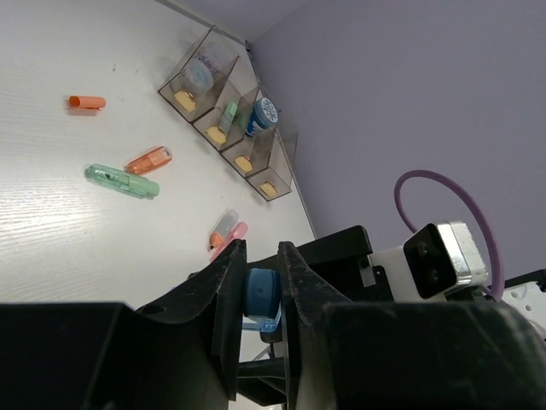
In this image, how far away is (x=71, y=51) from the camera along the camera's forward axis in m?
0.456

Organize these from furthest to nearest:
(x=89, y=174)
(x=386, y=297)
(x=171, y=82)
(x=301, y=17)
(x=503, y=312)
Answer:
1. (x=301, y=17)
2. (x=171, y=82)
3. (x=89, y=174)
4. (x=386, y=297)
5. (x=503, y=312)

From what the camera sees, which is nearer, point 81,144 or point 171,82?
point 81,144

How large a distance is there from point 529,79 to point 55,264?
848 mm

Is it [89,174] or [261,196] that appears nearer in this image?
[89,174]

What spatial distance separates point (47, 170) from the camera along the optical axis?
38.0 cm

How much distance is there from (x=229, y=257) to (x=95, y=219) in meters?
0.354

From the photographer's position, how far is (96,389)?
0.030m

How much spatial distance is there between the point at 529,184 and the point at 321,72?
1.767 ft

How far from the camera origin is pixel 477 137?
70.2cm

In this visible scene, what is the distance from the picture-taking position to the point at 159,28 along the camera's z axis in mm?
630

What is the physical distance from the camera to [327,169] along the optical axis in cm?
88.9

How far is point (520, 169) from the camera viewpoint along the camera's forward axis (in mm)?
670

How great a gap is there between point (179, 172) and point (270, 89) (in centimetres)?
51.5

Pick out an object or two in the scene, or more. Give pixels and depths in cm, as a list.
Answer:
- bins (231, 128): 60.7 cm

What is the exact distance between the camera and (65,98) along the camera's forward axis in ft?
1.397

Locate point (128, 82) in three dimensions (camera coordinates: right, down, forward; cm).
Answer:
(-23.2, -20.1, 52.2)

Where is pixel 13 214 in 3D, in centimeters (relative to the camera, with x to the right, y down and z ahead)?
(-26.8, 0.5, 33.8)
